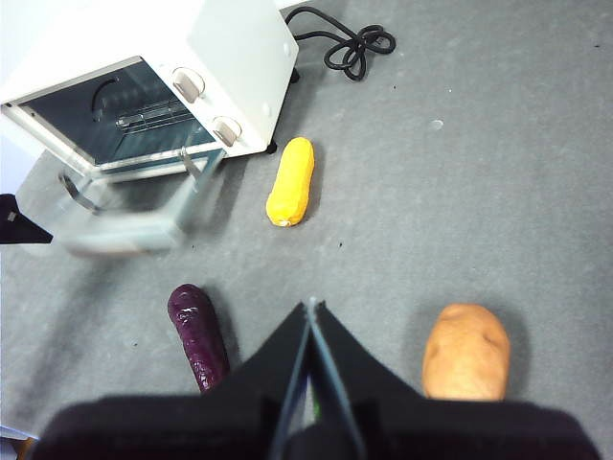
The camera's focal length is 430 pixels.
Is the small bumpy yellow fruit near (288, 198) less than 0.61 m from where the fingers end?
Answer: Yep
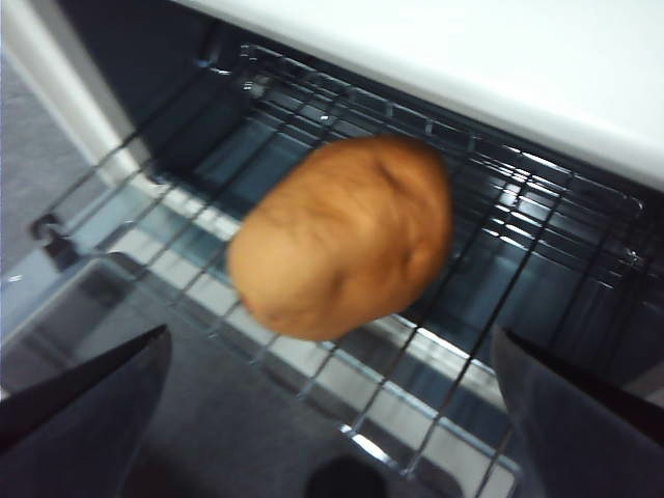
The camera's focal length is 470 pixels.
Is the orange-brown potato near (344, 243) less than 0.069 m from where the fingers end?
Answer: Yep
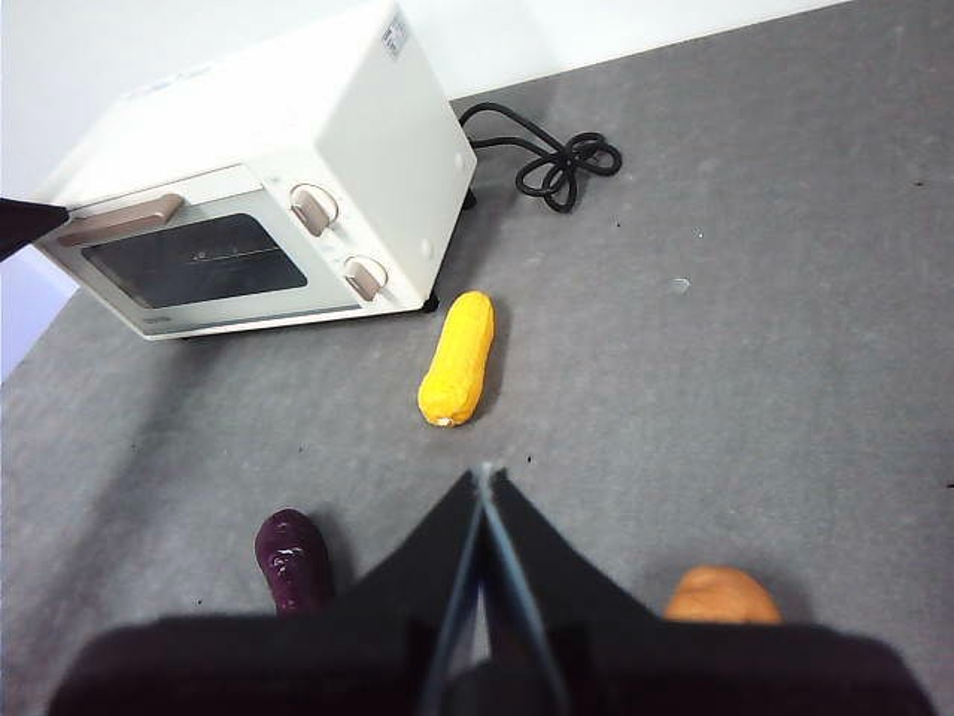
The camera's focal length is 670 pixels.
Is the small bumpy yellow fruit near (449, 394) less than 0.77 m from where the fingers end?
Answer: Yep
